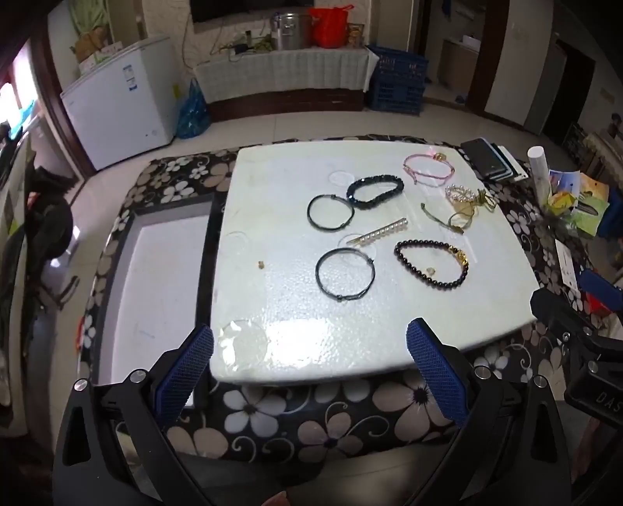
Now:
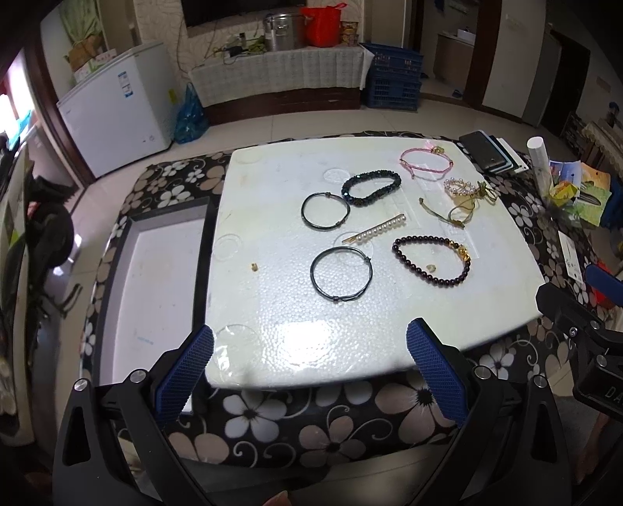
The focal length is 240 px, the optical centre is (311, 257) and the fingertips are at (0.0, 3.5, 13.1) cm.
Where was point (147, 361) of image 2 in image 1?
[147, 358]
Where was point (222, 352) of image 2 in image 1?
[227, 347]
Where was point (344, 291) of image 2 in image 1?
[347, 290]
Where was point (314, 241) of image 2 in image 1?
[319, 241]
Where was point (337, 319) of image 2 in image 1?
[341, 317]
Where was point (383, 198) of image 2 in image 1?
[386, 202]
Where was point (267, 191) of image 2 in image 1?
[274, 191]
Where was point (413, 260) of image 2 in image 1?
[413, 263]
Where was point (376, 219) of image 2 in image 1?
[379, 222]
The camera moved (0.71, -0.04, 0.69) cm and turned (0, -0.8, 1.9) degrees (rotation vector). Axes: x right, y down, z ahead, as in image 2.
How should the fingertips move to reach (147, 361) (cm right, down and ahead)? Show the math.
Same point in image 1: (147, 358)
Lens distortion: too large to triangulate
Depth: about 23.1 cm
Right of the camera: about -20.9 cm
Down from the camera: about 13.3 cm
From the fingertips = (right, down, depth) - fingertips = (-20.9, 13.3, 23.1) - (0.0, 3.5, 13.1) = (-20.9, 9.8, 10.0) cm
Would closing now pinch that exact spot? no
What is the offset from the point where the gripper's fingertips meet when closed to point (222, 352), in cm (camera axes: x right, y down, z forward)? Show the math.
Same point in image 1: (227, 347)
Lens distortion: too large to triangulate
Depth: about 15.8 cm
Right of the camera: about -6.6 cm
Down from the camera: about 7.0 cm
From the fingertips = (right, down, depth) - fingertips = (-6.6, 7.0, 15.8) - (0.0, 3.5, 13.1) = (-6.6, 3.5, 2.7) cm
Would closing now pinch that exact spot? no
